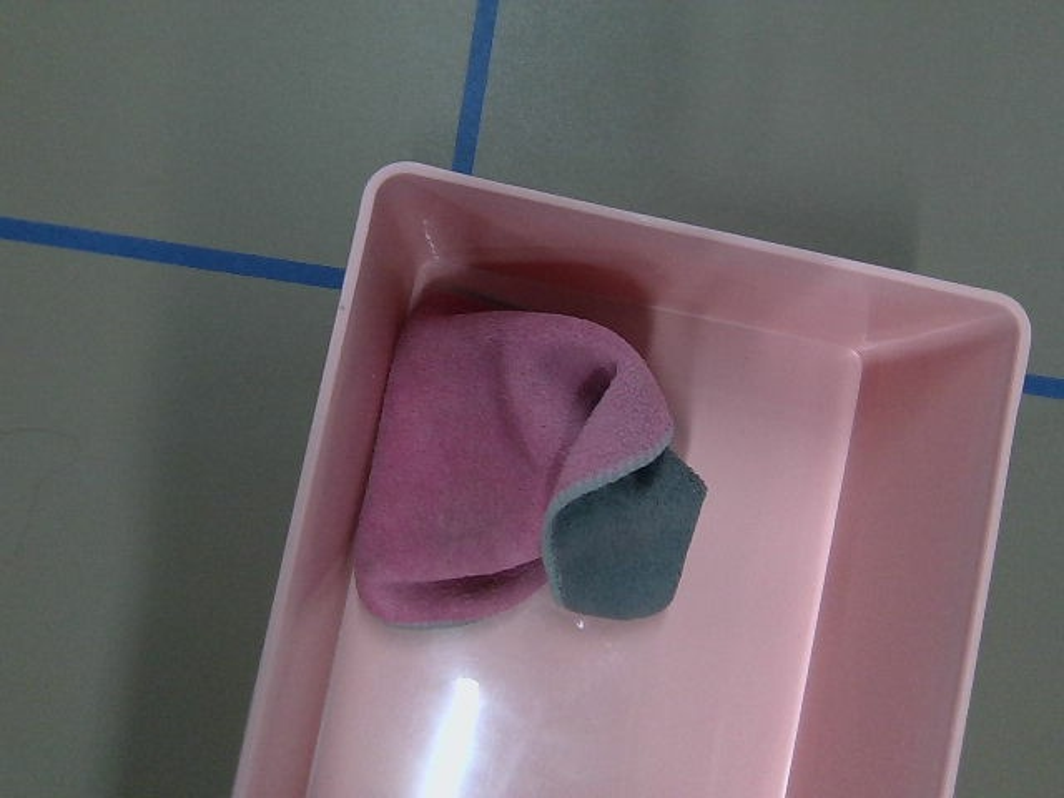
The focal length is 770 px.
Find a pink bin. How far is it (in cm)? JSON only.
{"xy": [843, 391], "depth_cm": 37.5}
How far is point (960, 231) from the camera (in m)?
0.385
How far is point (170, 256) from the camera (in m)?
0.358
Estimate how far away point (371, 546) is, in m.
0.340
